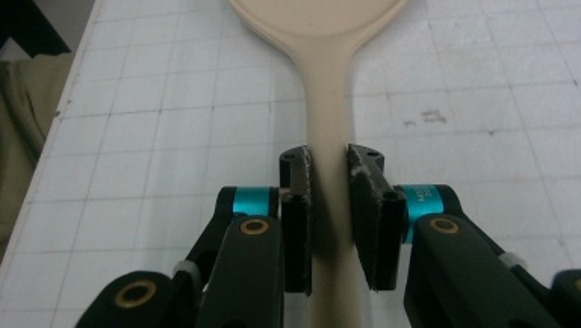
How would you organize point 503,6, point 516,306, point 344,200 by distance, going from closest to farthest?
point 516,306 → point 344,200 → point 503,6

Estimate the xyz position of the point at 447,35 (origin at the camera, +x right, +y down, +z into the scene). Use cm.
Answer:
(6.8, -5.6, 14.1)

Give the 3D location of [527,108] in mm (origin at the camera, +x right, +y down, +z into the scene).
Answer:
(89, -21, 121)

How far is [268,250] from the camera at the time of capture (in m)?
0.061

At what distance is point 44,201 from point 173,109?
6.1 centimetres

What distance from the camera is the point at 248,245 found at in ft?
0.204

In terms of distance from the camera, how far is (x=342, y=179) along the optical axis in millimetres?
96

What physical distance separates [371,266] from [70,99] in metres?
0.151

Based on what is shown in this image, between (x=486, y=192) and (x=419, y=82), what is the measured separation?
5.0 cm

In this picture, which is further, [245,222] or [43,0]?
[43,0]

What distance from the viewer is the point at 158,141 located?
0.135 meters

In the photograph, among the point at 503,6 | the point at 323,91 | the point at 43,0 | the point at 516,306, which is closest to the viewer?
the point at 516,306

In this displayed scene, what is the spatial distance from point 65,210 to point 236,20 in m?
0.112

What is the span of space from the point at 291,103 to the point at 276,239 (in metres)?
0.081

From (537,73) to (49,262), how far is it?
198 millimetres

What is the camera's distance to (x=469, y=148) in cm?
11.7

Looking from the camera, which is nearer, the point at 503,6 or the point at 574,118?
the point at 574,118

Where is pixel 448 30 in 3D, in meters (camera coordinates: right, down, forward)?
(0.069, -0.058, 0.142)

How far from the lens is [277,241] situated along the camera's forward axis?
0.063m

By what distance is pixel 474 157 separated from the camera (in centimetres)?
11.6

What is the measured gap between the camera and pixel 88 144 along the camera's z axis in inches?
5.47

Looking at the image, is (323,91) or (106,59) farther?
(106,59)

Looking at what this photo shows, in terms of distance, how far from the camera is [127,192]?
0.416ft
